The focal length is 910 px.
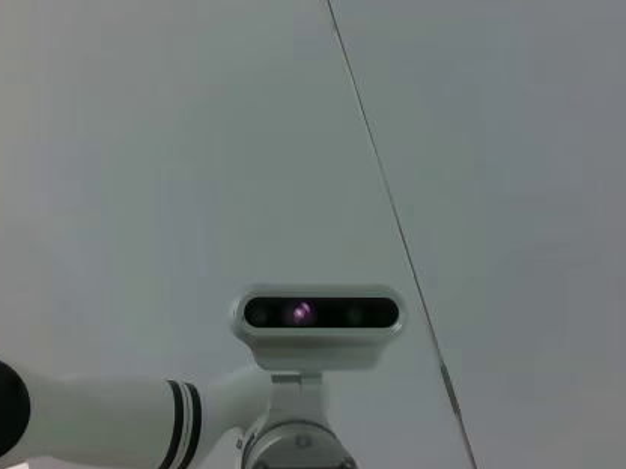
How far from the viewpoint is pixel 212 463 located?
738 millimetres

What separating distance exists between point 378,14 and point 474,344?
278 millimetres

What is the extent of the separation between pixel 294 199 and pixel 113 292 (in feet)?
0.540

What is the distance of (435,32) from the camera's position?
0.740m

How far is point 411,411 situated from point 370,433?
3.8cm

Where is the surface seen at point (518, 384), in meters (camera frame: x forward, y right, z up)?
(0.733, 0.165, -0.120)

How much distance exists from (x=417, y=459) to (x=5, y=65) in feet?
1.514

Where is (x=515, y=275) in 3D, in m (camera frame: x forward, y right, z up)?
(0.735, 0.163, -0.033)

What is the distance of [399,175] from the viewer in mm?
738

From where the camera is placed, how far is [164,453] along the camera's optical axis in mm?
512

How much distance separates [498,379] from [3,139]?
0.444 meters

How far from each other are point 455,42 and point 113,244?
32.0 centimetres

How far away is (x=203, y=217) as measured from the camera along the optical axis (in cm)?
73.7

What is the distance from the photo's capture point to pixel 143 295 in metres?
0.735

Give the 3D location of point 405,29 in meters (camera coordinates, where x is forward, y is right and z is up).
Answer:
(0.740, 0.074, 0.165)

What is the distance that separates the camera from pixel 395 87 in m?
0.739

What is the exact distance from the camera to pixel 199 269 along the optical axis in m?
0.735

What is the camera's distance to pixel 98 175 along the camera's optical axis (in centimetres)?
73.9
